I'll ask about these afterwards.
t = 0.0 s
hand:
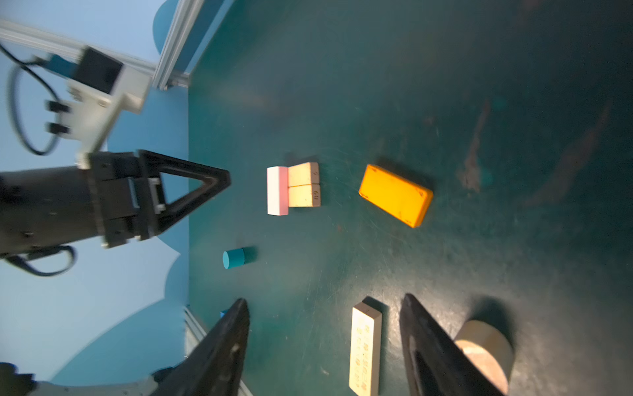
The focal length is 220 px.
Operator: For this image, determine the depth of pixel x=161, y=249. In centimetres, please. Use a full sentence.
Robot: The estimated depth of pixel x=161, y=249 from the camera is 69.4cm.
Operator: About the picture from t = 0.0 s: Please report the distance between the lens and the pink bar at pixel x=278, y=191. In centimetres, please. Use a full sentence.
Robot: The pink bar at pixel x=278, y=191 lies at roughly 28.6cm from the camera.
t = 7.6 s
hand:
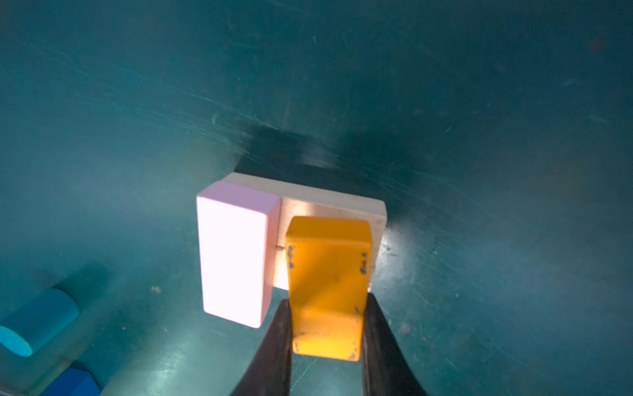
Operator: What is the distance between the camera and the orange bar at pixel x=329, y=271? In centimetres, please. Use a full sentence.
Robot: The depth of the orange bar at pixel x=329, y=271 is 7.2cm.
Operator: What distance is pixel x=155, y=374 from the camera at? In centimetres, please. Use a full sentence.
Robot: In this image, the depth of pixel x=155, y=374 is roughly 19.6cm.
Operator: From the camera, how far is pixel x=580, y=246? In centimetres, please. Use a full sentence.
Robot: The distance from the camera to pixel x=580, y=246 is 9.3cm.
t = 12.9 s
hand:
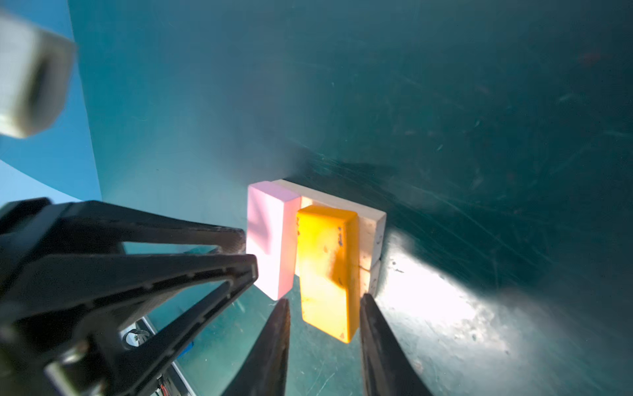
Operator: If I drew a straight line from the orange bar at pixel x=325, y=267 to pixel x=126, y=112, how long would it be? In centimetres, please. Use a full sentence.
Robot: The real-world distance between the orange bar at pixel x=325, y=267 and pixel x=126, y=112 is approximately 36.7cm.
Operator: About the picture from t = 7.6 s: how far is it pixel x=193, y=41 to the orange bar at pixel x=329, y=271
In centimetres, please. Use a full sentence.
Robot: A straight line from pixel x=193, y=41 to the orange bar at pixel x=329, y=271 would be 9.9cm long.
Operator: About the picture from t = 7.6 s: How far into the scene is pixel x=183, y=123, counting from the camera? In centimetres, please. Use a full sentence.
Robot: The camera is separated from pixel x=183, y=123 by 10.4cm.
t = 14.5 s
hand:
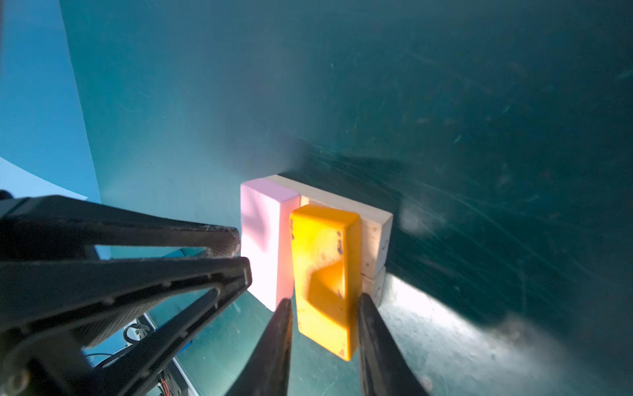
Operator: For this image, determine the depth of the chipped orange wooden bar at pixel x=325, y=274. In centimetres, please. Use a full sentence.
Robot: The camera is separated from the chipped orange wooden bar at pixel x=325, y=274 by 8.9cm.
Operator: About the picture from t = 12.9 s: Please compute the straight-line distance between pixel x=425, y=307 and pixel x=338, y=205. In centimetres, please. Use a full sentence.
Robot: The distance from pixel x=425, y=307 to pixel x=338, y=205 is 6.2cm.
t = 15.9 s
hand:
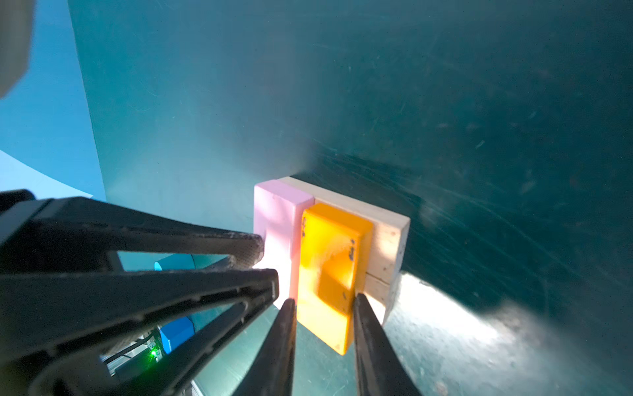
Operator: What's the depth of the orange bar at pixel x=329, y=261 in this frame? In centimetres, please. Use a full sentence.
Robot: Relative to the camera, the orange bar at pixel x=329, y=261 sits at a depth of 9.1cm.
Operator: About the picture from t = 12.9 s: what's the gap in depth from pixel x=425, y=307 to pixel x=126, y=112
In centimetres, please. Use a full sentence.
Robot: Pixel x=126, y=112 sits deeper in the scene than pixel x=425, y=307, by 20.2cm.
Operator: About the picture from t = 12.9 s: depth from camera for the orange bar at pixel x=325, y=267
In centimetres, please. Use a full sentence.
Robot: The depth of the orange bar at pixel x=325, y=267 is 10.1cm.
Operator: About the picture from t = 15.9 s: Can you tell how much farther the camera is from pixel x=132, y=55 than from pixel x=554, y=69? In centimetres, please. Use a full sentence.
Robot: The depth gap between pixel x=554, y=69 and the farther pixel x=132, y=55 is 18.7cm.
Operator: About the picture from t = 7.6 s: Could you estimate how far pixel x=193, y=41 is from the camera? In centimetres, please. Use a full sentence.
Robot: Pixel x=193, y=41 lies at roughly 9.0cm from the camera.
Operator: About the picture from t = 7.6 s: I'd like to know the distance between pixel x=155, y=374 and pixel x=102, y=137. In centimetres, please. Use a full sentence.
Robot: The distance from pixel x=155, y=374 to pixel x=102, y=137 is 20.0cm.
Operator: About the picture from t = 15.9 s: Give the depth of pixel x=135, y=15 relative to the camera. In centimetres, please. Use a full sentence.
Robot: From where the picture was taken, pixel x=135, y=15 is about 22.7cm away.
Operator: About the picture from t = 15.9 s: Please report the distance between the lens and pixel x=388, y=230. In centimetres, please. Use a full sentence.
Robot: The estimated depth of pixel x=388, y=230 from the camera is 8.9cm.
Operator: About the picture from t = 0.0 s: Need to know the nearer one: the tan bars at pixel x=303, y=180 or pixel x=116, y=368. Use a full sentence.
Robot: Between the tan bars at pixel x=303, y=180 and pixel x=116, y=368, the one more in the foreground is the tan bars at pixel x=303, y=180.
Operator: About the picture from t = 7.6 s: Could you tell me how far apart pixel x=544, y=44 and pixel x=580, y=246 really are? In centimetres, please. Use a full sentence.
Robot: Going straight from pixel x=544, y=44 to pixel x=580, y=246 covers 7.9cm.
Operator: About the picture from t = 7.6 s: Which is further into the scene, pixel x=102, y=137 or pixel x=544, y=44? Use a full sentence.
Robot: From the camera's viewpoint, the farther of pixel x=102, y=137 and pixel x=544, y=44 is pixel x=102, y=137.
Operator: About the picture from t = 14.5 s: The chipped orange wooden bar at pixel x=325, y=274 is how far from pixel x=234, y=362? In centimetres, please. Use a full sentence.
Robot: Between pixel x=234, y=362 and the chipped orange wooden bar at pixel x=325, y=274, the distance is 21.5cm.
